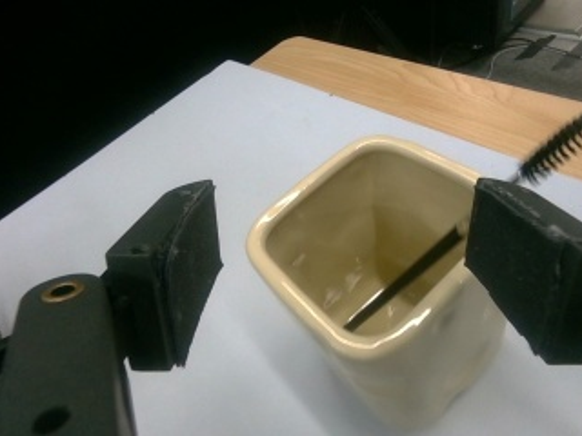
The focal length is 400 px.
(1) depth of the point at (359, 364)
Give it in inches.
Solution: Approx. 4.6 in.
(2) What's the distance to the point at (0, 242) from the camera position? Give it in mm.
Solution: Approx. 428 mm.
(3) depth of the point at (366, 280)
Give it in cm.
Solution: Approx. 23.9 cm.
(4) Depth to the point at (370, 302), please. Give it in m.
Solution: Approx. 0.236 m.
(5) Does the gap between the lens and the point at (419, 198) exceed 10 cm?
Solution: Yes.
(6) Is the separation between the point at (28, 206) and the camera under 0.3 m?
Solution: No.
